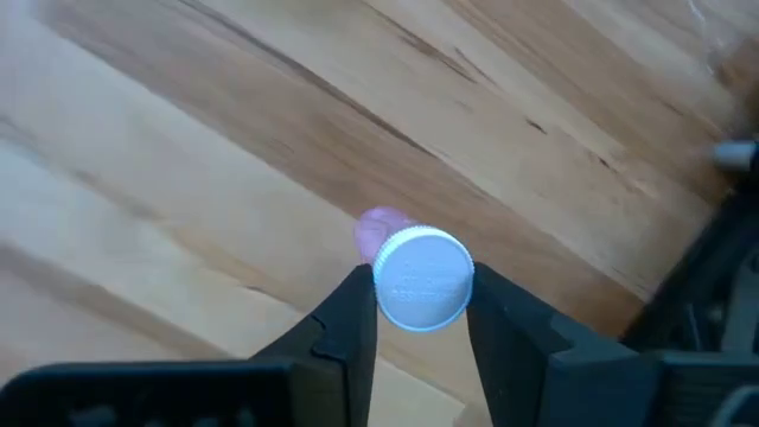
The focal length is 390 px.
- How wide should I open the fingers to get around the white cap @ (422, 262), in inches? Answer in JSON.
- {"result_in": 1.0}
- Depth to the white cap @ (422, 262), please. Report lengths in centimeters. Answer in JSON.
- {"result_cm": 9.6}
